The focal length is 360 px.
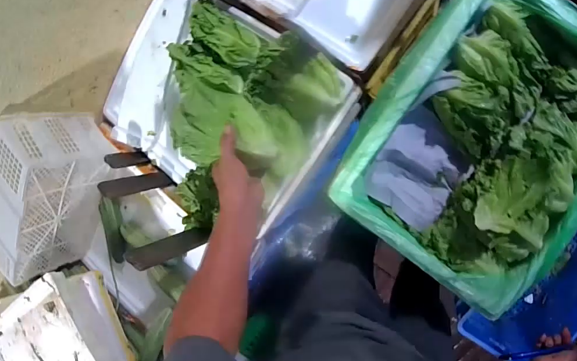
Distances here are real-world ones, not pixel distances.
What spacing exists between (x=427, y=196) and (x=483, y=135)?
175mm

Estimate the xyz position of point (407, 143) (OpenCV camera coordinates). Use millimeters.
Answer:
(234, -74, 672)

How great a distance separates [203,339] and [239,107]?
356 millimetres

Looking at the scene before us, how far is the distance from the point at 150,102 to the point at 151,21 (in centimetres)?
21.8

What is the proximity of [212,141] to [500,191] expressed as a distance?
1.701ft

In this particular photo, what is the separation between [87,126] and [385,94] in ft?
2.684

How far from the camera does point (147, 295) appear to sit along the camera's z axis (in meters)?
1.039

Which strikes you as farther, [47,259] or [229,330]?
[47,259]

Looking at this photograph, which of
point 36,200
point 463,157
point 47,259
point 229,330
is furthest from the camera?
point 47,259

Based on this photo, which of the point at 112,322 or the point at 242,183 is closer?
the point at 242,183

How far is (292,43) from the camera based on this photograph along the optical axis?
2.326ft

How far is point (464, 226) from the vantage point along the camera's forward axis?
2.037 ft

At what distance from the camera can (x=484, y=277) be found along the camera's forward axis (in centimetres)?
60.6

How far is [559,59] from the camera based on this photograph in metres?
0.543

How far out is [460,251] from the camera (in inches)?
24.67

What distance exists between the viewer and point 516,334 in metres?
1.073

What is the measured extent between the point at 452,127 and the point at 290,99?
32.7 cm

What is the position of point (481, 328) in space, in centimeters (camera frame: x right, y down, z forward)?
(63.5, 49.3, 98.5)

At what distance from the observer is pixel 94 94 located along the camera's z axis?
89.7cm

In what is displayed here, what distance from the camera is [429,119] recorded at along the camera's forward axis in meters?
0.658

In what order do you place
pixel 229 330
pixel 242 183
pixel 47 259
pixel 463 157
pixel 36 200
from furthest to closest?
pixel 47 259
pixel 36 200
pixel 463 157
pixel 242 183
pixel 229 330

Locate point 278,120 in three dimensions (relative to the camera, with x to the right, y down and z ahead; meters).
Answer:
(-0.021, -0.118, 0.701)

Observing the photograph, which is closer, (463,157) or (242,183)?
(242,183)
